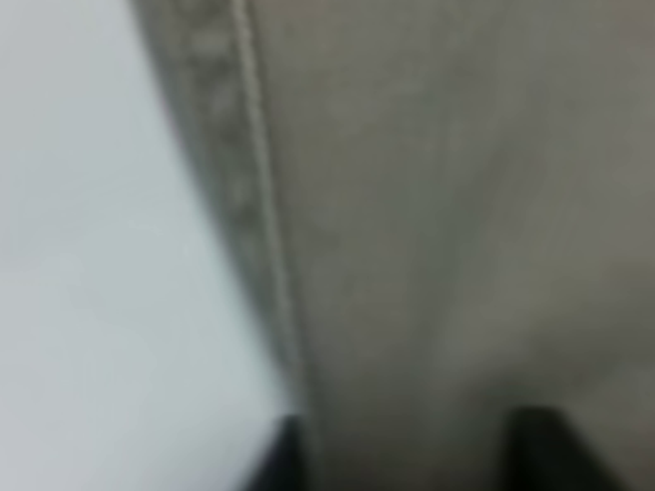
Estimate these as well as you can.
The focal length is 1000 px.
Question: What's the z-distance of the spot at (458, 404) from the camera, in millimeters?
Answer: 117

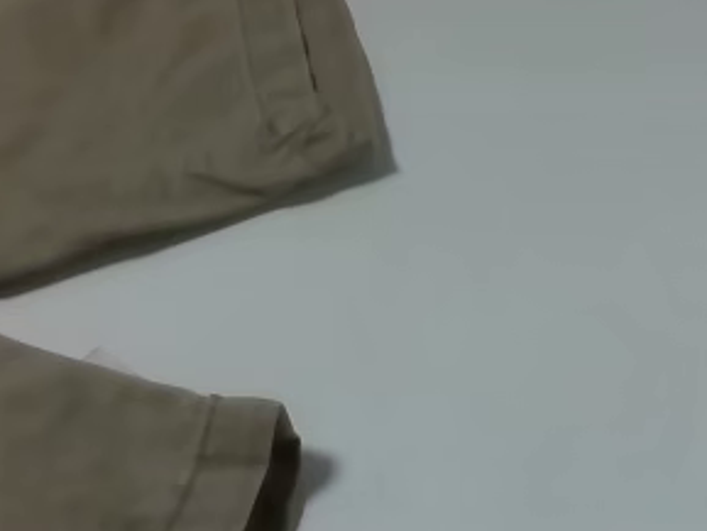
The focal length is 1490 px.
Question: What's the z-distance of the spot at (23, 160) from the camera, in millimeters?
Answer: 534

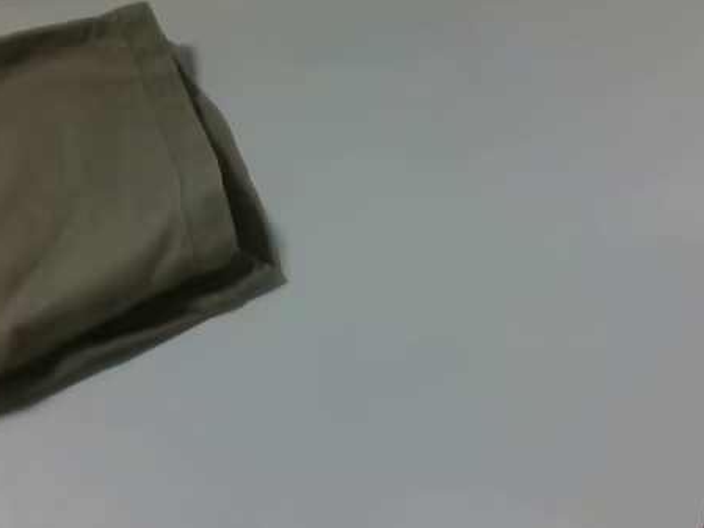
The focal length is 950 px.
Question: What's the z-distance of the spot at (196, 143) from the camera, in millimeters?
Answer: 587

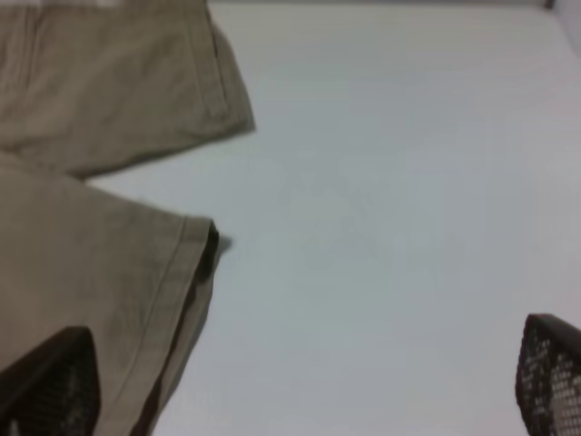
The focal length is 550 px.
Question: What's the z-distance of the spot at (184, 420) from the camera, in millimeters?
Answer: 362

